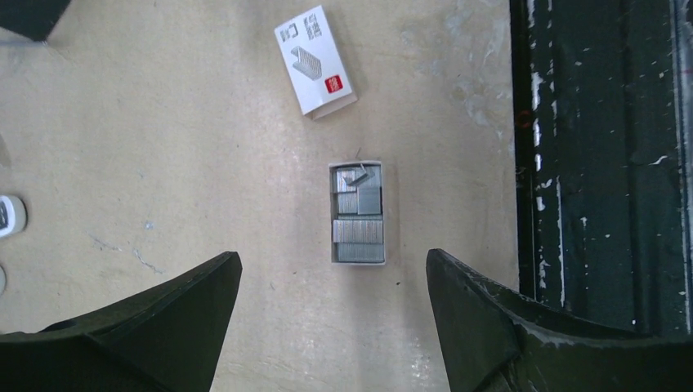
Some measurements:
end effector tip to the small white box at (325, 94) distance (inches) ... 3.6
